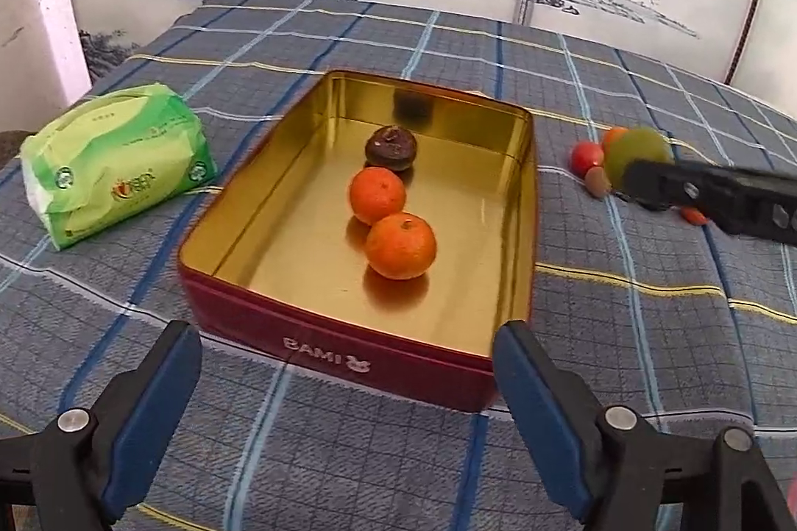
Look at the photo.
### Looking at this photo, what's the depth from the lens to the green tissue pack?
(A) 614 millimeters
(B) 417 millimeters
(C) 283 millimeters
(C)

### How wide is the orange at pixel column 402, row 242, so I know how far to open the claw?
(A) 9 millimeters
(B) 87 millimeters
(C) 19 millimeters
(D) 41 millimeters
(D)

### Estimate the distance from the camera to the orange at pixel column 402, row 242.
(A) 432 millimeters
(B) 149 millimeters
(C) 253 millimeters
(C)

